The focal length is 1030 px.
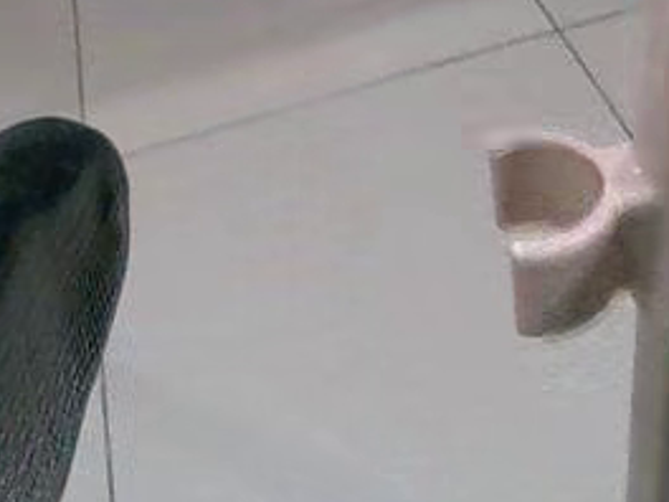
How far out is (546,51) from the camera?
3.409 ft

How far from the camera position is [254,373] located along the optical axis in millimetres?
888

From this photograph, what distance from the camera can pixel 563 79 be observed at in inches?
39.67

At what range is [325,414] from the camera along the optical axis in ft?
2.812

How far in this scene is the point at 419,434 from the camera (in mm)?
831

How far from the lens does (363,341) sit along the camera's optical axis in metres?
0.883

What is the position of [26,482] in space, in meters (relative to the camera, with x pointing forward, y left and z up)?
(0.080, 0.022, -0.017)

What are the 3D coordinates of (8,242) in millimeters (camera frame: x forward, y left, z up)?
(74, 23, 1)

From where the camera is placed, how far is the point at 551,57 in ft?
3.386

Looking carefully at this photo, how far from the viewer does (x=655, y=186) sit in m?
0.123

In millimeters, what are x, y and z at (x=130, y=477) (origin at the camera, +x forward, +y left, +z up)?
(863, 161, -177)

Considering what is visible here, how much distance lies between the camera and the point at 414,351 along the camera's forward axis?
869 mm
